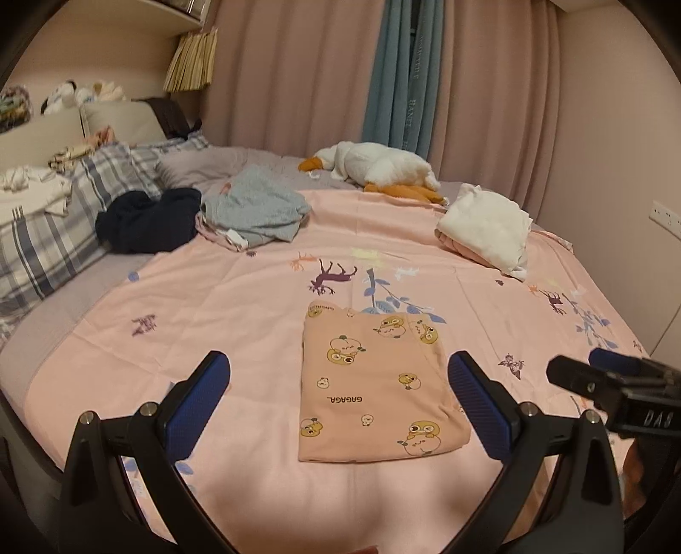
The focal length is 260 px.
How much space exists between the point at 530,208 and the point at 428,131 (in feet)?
2.929

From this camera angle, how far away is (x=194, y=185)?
73.5 centimetres

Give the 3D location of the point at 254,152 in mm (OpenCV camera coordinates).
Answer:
(-478, -686, 1256)

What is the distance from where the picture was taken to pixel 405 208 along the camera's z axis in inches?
29.58

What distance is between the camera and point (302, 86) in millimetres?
1174

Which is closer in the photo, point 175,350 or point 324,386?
point 324,386

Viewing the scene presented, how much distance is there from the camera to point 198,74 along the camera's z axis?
0.963m

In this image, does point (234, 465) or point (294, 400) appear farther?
point (294, 400)

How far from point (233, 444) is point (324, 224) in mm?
615

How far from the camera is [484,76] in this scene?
39.74 inches

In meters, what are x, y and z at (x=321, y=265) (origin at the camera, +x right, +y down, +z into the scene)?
(-0.043, -0.028, 0.549)

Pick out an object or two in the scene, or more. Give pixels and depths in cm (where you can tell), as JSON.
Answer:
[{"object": "peach duck-print garment", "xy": [374, 384], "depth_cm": 27.3}, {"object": "pink printed bedspread", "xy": [238, 298], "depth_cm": 41.6}, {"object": "rumpled grey garment", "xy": [255, 207], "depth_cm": 64.3}, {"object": "white plush goose", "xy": [379, 168], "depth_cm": 87.5}, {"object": "plaid pillows", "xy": [55, 226]}]

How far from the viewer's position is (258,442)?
21.8 cm

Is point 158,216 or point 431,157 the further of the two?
point 431,157

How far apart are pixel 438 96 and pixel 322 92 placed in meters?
0.645

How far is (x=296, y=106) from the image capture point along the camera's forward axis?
1.241 meters

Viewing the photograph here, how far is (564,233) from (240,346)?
179.2 centimetres

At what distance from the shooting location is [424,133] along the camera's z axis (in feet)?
4.079
